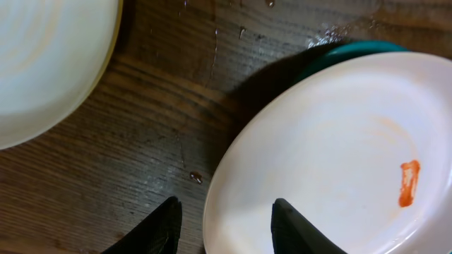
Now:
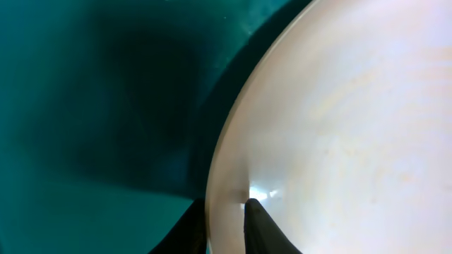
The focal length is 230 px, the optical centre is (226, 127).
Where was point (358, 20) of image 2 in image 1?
out of view
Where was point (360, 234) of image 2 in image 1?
out of view
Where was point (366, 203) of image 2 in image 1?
out of view
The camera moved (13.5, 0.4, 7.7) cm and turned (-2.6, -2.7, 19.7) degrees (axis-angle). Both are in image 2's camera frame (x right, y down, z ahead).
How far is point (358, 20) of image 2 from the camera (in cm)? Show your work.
Same point in image 1: out of view, so can't triangulate
Depth by eye ≈ 8.6 cm
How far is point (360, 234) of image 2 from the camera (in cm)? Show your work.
Same point in image 1: out of view, so can't triangulate
Depth by eye ≈ 11.7 cm
